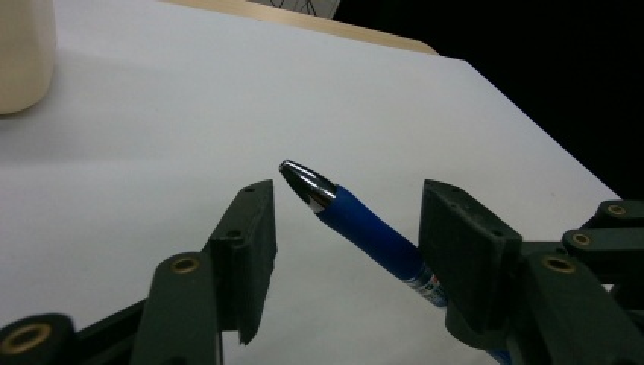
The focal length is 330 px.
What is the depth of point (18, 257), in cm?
12.7
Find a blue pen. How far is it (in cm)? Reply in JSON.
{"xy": [331, 201], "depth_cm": 9.4}
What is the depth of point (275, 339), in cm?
14.7
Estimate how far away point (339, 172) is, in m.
0.245
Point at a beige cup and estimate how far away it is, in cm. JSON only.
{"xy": [28, 25], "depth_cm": 14.0}
